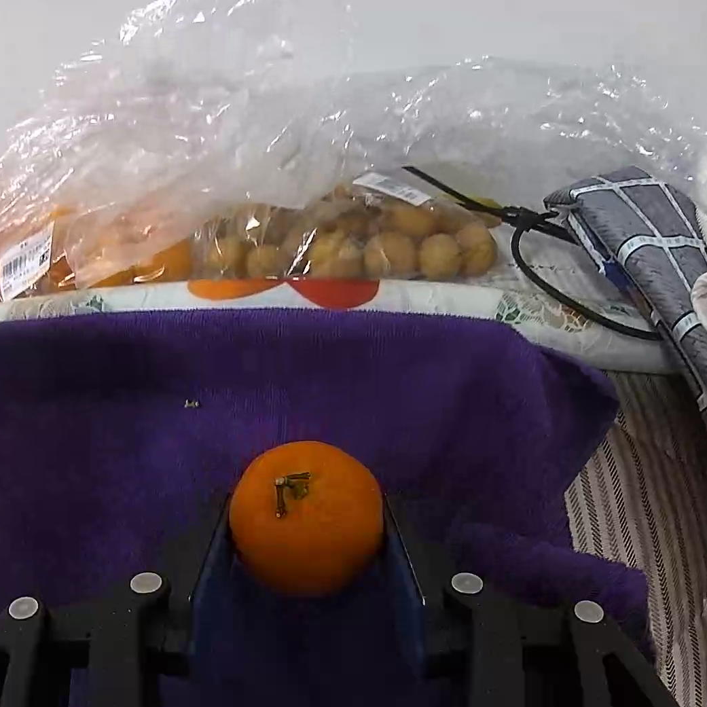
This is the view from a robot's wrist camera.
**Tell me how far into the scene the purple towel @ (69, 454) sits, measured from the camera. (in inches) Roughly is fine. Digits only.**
6

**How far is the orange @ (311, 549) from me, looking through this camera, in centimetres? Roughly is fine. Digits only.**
9

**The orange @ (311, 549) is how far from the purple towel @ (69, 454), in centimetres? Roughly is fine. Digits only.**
12

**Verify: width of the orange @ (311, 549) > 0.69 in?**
yep

